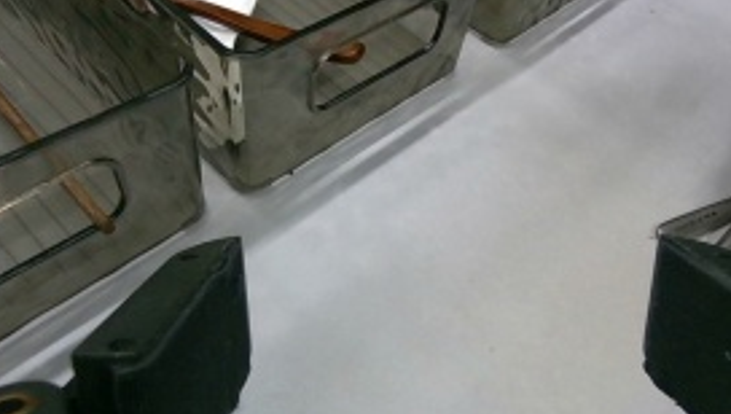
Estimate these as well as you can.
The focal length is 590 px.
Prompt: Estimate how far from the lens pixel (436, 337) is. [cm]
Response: Maybe 23.0 cm.

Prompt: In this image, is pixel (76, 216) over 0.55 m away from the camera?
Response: No.

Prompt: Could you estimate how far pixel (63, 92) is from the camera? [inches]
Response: The depth is 11.2 in.

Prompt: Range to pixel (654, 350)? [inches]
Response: Close to 3.7 in.

